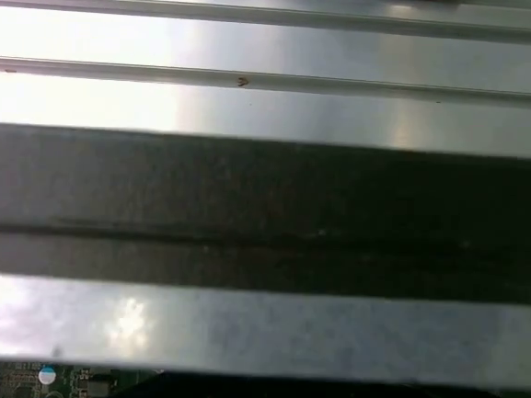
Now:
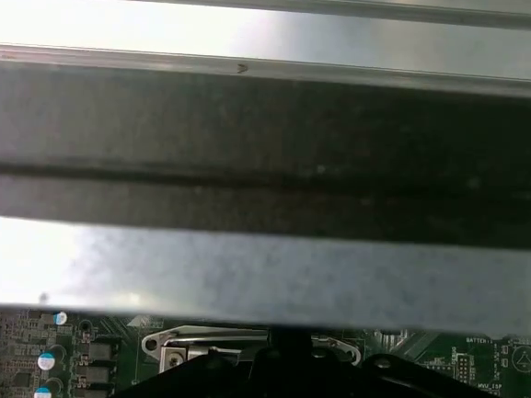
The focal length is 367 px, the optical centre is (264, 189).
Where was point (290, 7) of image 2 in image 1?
[289, 22]
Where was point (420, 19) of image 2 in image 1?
[418, 33]
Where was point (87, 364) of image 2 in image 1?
[88, 378]
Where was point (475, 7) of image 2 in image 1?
[472, 22]
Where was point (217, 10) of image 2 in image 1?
[217, 24]
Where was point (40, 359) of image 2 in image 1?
[41, 374]
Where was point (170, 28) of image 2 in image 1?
[171, 43]
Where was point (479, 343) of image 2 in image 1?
hidden
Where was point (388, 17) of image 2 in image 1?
[387, 32]
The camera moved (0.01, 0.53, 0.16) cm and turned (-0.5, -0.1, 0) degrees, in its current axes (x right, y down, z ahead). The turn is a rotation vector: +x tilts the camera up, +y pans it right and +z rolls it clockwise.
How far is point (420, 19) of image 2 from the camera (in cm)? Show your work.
In image 1: (418, 33)
Lens distortion: small
Without the rotation = (418, 33) rotated by (0.5, 0.1, 0) degrees = (419, 29)
Disparity in y = 29 - 19 = 10 px
Pixels from centre = 29 - 189 = -160 px
Depth = (focal length * move down - pixels from centre * move ahead) / disparity = (367 * 0.53 - (-160) * 0.16) / 10 = (194.51 - (-25.6)) / 10 = 220.11 / 10 = 22.0 cm
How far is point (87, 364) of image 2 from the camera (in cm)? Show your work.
In image 1: (88, 378)
Lens distortion: small
Without the rotation = (88, 378) rotated by (0.5, 0.1, 0) degrees = (90, 374)
Disparity in y = 374 - 364 = 10 px
Pixels from centre = 374 - 189 = 185 px
Depth = (focal length * move down - pixels from centre * move ahead) / disparity = (367 * 0.53 - 185 * 0.16) / 10 = (194.51 - 29.6) / 10 = 164.91 / 10 = 16.5 cm
